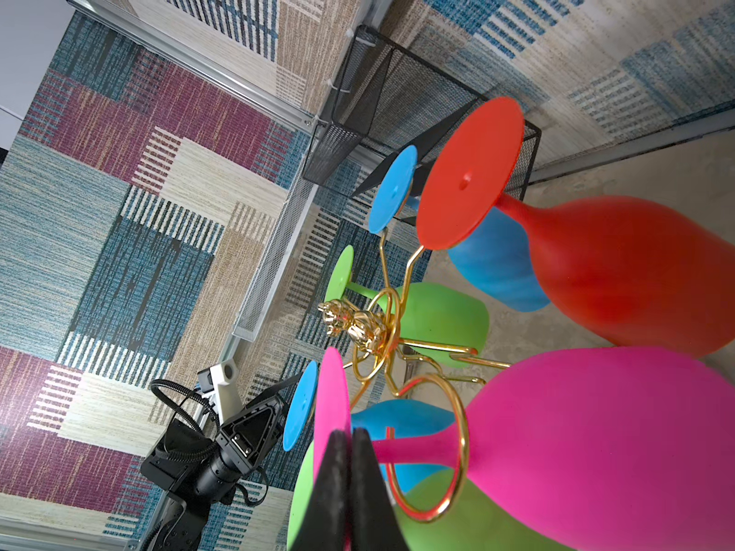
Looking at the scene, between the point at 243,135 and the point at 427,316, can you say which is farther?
the point at 243,135

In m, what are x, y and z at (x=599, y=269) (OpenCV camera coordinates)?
(0.139, -0.003, 0.196)

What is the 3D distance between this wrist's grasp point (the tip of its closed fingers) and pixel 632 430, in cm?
10.7

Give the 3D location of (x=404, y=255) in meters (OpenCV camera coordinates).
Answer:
(0.100, -0.053, 0.878)

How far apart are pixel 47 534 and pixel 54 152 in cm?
76.8

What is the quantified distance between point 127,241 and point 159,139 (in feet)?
0.745

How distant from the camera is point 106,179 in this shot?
2.098 feet

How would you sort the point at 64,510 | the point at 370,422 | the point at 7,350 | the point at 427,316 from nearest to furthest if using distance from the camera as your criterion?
1. the point at 370,422
2. the point at 427,316
3. the point at 7,350
4. the point at 64,510

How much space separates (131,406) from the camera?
67.9 cm

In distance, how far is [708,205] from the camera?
1.110 feet

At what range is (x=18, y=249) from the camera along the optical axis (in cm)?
59.4

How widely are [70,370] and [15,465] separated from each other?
208mm

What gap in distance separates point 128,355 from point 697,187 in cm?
98.2

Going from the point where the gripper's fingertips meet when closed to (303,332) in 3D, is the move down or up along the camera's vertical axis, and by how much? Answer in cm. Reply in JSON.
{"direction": "down", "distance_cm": 8.9}

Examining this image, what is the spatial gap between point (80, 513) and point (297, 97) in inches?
39.32

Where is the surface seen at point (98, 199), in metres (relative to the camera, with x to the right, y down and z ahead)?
(-0.586, -0.154, 0.637)

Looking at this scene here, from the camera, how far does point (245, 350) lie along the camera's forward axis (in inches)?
29.84

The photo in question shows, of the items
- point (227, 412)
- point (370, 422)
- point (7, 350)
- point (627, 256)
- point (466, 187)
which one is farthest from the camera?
point (7, 350)

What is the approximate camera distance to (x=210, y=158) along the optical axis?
2.320 ft

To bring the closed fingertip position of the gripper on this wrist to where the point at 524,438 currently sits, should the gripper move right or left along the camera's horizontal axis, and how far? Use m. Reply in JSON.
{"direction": "right", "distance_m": 0.068}

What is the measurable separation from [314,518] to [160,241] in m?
0.783

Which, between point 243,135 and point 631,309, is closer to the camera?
point 631,309

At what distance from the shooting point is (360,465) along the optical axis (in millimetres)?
77

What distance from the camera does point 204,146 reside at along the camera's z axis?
27.61 inches

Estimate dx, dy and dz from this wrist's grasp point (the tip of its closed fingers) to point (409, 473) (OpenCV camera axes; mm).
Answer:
(43, 110, 177)

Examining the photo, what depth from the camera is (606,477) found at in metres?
0.115

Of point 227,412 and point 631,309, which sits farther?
point 227,412
